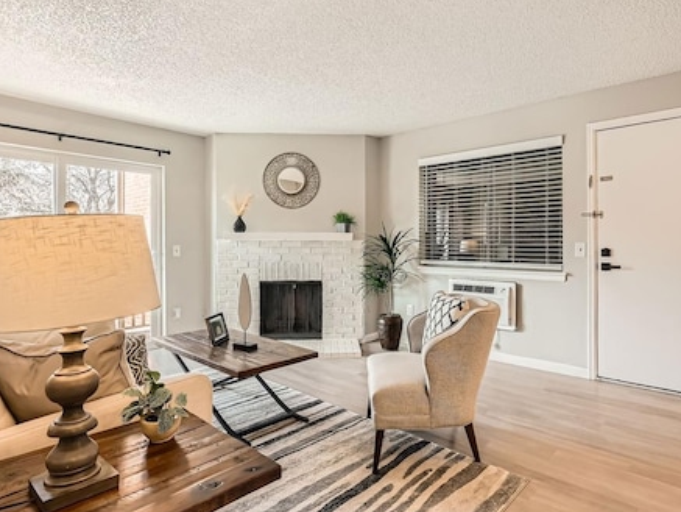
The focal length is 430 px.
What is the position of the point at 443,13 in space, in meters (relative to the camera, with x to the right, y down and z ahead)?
(0.56, -1.31, 2.29)

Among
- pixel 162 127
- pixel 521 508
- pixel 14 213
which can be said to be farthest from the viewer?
pixel 162 127

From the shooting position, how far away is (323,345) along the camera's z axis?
460 cm

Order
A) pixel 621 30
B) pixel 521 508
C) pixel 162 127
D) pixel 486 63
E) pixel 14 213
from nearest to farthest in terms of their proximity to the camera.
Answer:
1. pixel 521 508
2. pixel 621 30
3. pixel 486 63
4. pixel 14 213
5. pixel 162 127

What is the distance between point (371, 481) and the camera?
2.11 metres

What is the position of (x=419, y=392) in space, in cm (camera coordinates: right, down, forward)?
(42, 70, 223)

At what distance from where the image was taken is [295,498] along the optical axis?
6.55 feet

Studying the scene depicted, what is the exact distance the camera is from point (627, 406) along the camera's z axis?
297 cm

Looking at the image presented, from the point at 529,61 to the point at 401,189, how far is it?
7.20ft

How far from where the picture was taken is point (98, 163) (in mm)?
4449

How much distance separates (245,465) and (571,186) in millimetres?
3475

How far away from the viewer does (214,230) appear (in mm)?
5033

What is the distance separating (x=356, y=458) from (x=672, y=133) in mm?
3214

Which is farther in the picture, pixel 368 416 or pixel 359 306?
pixel 359 306

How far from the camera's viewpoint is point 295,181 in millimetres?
4943

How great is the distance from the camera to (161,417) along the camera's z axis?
134 centimetres

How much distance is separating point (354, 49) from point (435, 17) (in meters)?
0.60

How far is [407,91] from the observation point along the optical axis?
11.5 ft

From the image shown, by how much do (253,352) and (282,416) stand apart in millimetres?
465

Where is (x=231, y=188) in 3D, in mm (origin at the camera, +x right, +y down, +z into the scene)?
(-1219, -772, 4946)

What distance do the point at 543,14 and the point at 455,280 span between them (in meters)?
2.62

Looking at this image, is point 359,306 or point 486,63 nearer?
point 486,63

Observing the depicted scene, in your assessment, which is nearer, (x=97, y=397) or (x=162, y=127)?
(x=97, y=397)
